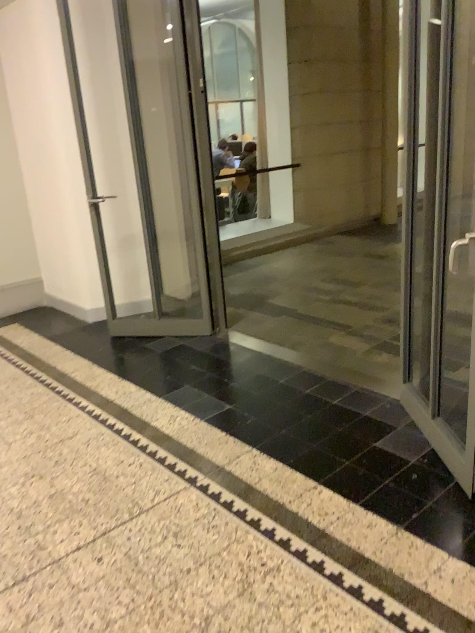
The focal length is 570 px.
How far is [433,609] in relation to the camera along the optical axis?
176 cm

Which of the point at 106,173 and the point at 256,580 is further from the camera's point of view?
the point at 106,173

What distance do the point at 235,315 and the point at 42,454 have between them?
6.87ft

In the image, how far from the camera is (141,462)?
269 cm

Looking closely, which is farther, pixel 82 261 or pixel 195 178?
pixel 82 261

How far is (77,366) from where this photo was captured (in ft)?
12.6

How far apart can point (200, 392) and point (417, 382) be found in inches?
48.2

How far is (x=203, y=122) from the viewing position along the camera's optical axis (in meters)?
3.92

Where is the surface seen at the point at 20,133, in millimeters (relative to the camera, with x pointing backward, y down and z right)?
(-4667, -1524, -1799)

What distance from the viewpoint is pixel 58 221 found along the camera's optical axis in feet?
15.6

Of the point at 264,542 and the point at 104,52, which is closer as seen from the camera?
the point at 264,542

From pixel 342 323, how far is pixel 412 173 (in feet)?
5.85

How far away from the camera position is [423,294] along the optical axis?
2620 mm

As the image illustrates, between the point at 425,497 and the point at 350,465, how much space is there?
35 cm

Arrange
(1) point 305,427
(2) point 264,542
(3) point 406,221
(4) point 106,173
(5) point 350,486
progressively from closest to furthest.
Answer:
(2) point 264,542
(5) point 350,486
(3) point 406,221
(1) point 305,427
(4) point 106,173

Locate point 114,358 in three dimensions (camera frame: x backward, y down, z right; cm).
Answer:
(-392, 29, -85)

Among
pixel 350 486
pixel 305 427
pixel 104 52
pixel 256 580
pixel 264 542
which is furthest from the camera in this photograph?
pixel 104 52

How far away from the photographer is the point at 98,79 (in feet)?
13.9

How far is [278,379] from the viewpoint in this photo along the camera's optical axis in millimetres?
3409

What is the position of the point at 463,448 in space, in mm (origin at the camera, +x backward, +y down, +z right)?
(-2329, 543, 924)

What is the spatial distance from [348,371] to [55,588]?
6.70ft

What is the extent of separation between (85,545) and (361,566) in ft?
3.36

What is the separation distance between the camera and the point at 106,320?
448cm
